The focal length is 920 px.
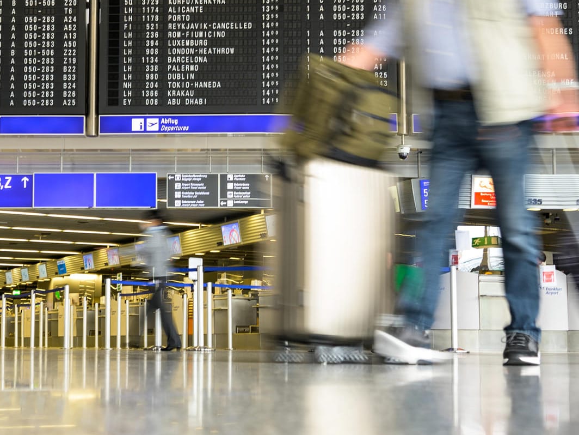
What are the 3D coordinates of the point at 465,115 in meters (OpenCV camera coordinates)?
(0.51, -0.29, 2.69)

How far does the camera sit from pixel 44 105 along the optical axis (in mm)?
8872

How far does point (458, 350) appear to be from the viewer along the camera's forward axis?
388 inches

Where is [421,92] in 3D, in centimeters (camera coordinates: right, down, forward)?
(39, -37, 274)

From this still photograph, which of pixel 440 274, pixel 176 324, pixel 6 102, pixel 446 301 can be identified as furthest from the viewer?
pixel 176 324

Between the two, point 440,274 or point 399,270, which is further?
point 399,270

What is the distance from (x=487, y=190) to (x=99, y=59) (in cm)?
532

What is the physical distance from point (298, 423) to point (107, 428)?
0.69 feet

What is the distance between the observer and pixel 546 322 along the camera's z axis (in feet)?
35.7

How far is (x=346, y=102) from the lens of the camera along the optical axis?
2.83m

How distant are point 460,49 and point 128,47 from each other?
6611 mm

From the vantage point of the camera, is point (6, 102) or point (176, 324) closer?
point (6, 102)

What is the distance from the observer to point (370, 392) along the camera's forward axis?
1.52 metres

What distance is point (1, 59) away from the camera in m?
8.81

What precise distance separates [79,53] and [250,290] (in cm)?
707

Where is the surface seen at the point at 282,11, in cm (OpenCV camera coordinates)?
(-7, -198, 884)

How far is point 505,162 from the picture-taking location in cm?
264

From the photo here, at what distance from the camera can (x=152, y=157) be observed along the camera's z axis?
11.2 meters

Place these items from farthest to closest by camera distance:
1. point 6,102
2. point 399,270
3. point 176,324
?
1. point 176,324
2. point 6,102
3. point 399,270

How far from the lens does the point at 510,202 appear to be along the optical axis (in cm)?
266

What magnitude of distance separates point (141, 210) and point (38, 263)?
42.7ft

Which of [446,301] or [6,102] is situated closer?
[6,102]

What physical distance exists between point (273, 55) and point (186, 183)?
219cm
